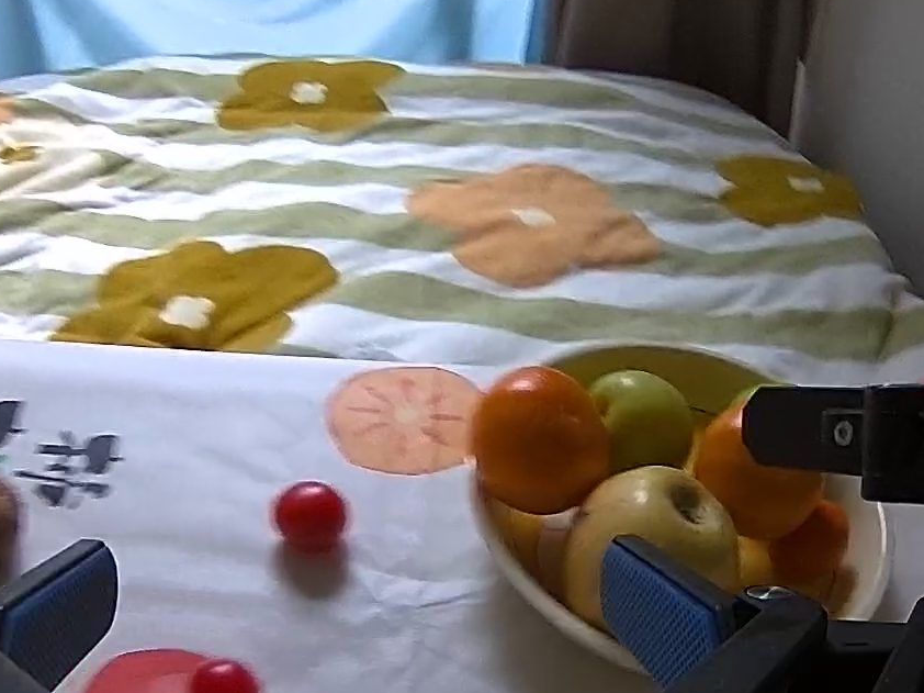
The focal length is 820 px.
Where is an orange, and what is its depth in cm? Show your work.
Location: (539, 442)
Opposite edges: (515, 370), (561, 511)
Size in pixels = √((561 - 515)² + (511 - 370)²) = 148 px
True size ≈ 6.0 cm
Depth = focal length × true size / size in pixels = 820 × 6.0 / 148 = 33.2 cm
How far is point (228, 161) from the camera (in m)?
1.080
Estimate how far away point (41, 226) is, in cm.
96.6
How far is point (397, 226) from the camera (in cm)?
92.6
